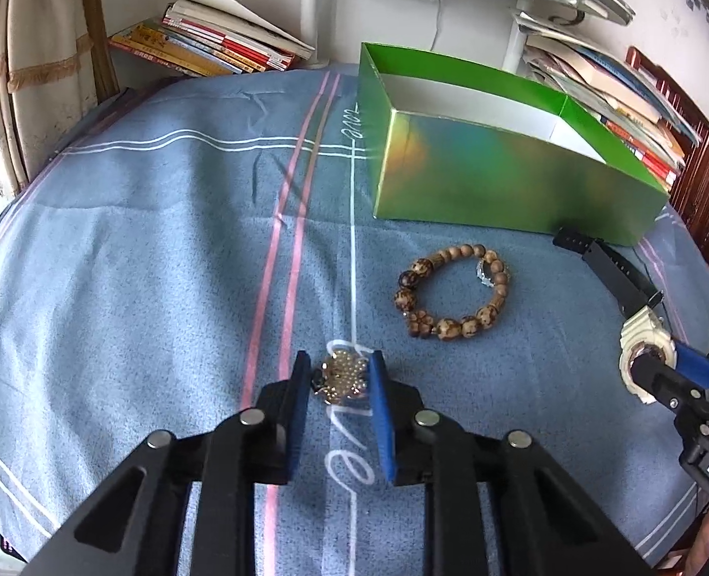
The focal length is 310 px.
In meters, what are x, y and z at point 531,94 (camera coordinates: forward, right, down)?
(0.271, 0.219, -0.231)

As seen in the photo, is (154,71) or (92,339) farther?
(154,71)

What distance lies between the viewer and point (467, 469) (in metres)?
0.058

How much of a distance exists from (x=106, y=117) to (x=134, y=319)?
0.376 m

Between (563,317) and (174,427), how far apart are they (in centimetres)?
21.6

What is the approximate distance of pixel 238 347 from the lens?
0.129 m

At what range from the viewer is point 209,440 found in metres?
0.071

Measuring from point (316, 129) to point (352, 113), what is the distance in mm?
55

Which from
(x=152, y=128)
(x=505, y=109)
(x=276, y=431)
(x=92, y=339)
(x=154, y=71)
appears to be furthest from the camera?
(x=154, y=71)

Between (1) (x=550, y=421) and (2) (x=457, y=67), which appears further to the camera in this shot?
(2) (x=457, y=67)

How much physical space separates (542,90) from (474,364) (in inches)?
13.72

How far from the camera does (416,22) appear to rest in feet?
1.246

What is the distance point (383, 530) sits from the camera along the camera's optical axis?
3.57 inches

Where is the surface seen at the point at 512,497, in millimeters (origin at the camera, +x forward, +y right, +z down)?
(50, 36, 47)

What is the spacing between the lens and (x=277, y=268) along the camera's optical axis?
6.22 inches

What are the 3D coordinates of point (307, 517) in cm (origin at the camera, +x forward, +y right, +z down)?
(9.1, -1.6, 8.6)

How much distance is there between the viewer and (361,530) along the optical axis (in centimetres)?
9.0

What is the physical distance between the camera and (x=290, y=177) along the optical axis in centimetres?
20.4

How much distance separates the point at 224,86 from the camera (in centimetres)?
31.2

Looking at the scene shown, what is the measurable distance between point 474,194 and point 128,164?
0.951 ft

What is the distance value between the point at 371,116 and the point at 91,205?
0.235 metres

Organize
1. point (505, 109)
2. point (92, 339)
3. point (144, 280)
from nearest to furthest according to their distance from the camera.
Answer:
1. point (92, 339)
2. point (144, 280)
3. point (505, 109)
